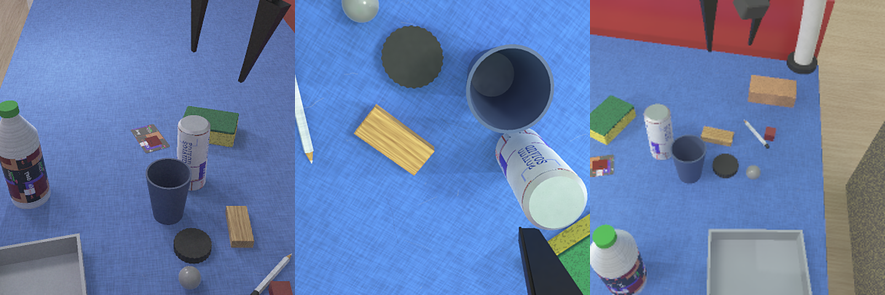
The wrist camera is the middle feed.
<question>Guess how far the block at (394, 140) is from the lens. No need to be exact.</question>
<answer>41cm</answer>
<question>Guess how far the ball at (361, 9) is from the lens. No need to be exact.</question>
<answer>36cm</answer>
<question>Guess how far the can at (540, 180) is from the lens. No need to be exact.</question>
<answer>30cm</answer>
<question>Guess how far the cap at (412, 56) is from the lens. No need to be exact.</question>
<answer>39cm</answer>
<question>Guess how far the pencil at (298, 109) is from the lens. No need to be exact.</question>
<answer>40cm</answer>
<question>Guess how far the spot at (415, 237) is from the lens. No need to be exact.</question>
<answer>46cm</answer>
